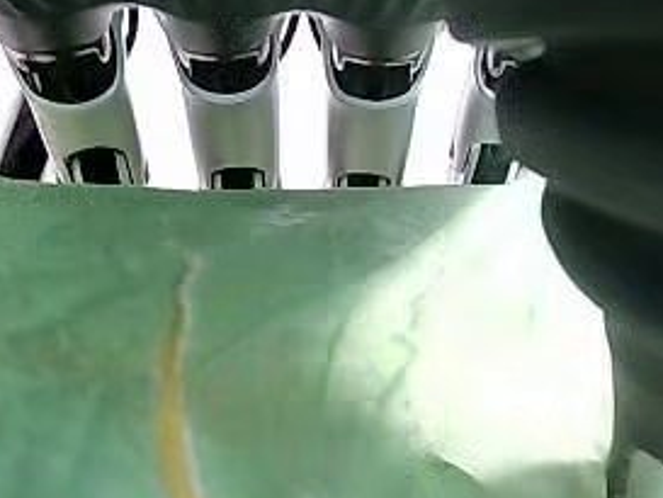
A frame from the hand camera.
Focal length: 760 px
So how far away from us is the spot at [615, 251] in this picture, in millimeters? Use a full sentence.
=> The spot at [615, 251] appears at a camera distance of 72 millimeters.
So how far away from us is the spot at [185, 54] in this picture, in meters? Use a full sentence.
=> The camera sees the spot at [185, 54] at a depth of 0.129 meters.
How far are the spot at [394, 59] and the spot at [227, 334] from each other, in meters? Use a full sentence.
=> The 3D distance between the spot at [394, 59] and the spot at [227, 334] comes to 0.051 meters.
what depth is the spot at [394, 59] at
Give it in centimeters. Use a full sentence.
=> The z-distance from the camera to the spot at [394, 59] is 12.6 centimeters.
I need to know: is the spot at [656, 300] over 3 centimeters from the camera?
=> yep
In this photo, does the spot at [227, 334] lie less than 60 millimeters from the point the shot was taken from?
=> nope
